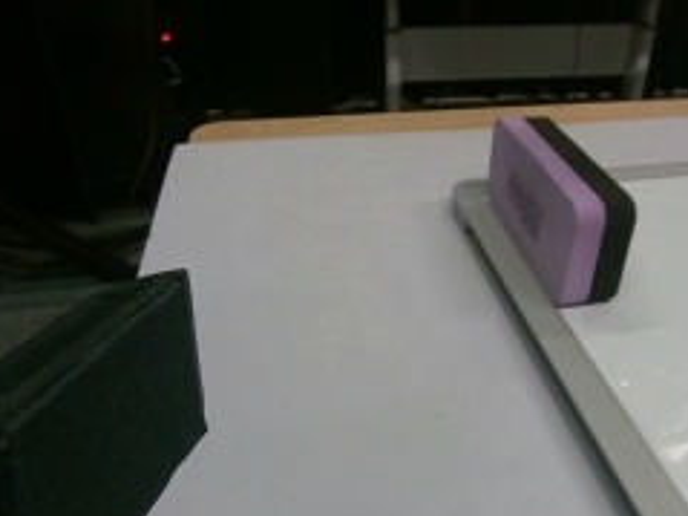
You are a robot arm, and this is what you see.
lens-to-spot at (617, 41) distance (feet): 6
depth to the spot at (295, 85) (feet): 6
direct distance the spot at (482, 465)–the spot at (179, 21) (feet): 6
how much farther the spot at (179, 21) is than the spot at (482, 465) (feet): 5
